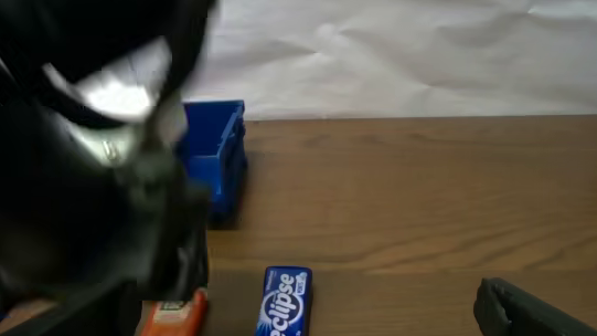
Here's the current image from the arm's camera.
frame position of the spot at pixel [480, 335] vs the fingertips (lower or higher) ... lower
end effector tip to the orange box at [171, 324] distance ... 8.2 inches
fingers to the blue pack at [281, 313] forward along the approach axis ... 4.3 inches
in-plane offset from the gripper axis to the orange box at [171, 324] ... left: 4.1 inches and down: 5.9 inches
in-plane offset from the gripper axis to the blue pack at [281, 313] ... left: 0.9 inches and down: 5.7 inches
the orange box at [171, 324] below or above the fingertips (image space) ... below
